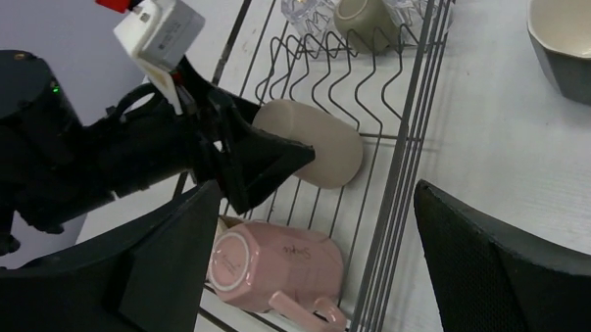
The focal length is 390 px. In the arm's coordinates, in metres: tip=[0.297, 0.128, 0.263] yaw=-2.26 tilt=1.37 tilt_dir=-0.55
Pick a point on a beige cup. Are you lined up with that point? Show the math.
Beige cup: pixel (364, 23)
Where the gripper would land if lowered vertically: (483, 255)
Error right in the image: about -0.062 m
Error up in the image: about 0.237 m
Image right, in the arm's axes = (cos(yaw), sin(yaw)) = (cos(-2.26), sin(-2.26)) = (-0.636, -0.772)
Image up, in the arm's axes = (-sin(yaw), cos(yaw)) = (0.772, -0.636)
Move = error right * image right + error up * image up = -0.062 * (-0.636, -0.772) + 0.237 * (0.772, -0.636) = (0.222, -0.103) m
New position = tip + move = (0.297, 0.128) + (0.222, -0.103) = (0.519, 0.025) m
Length of the move = sqrt(0.222^2 + (-0.103)^2) = 0.245 m
Lined up (within 0.02 m)? 0.245 >= 0.02, so no
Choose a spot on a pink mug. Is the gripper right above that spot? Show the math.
Pink mug: pixel (266, 266)
Where the gripper would land if lowered vertically: (483, 255)
Error right in the image: about -0.137 m
Error up in the image: about -0.012 m
Image right, in the arm's axes = (cos(yaw), sin(yaw)) = (cos(-2.26), sin(-2.26)) = (-0.636, -0.772)
Image up, in the arm's axes = (-sin(yaw), cos(yaw)) = (0.772, -0.636)
Move = error right * image right + error up * image up = -0.137 * (-0.636, -0.772) + (-0.012) * (0.772, -0.636) = (0.078, 0.113) m
New position = tip + move = (0.297, 0.128) + (0.078, 0.113) = (0.375, 0.241) m
Length of the move = sqrt(0.078^2 + 0.113^2) = 0.137 m
Lined up (within 0.02 m)? 0.137 >= 0.02, so no
